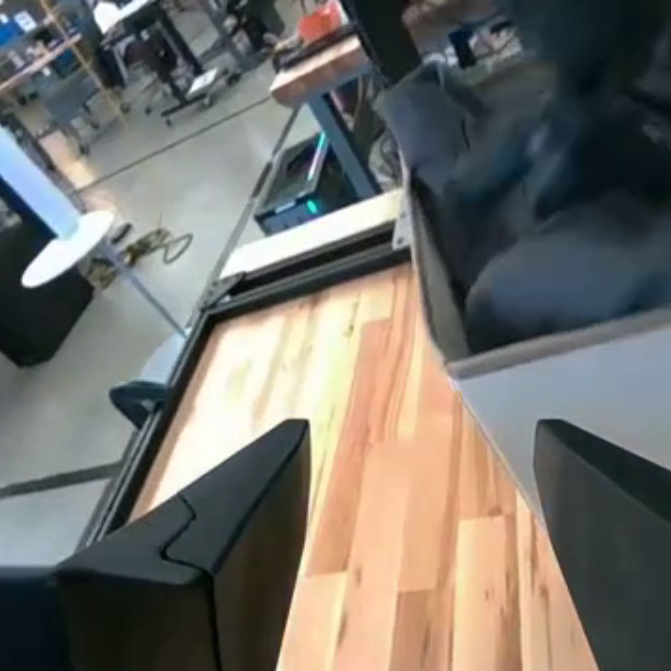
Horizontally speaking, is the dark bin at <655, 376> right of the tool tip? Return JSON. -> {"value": true}
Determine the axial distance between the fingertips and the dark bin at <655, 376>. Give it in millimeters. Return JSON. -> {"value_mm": 122}
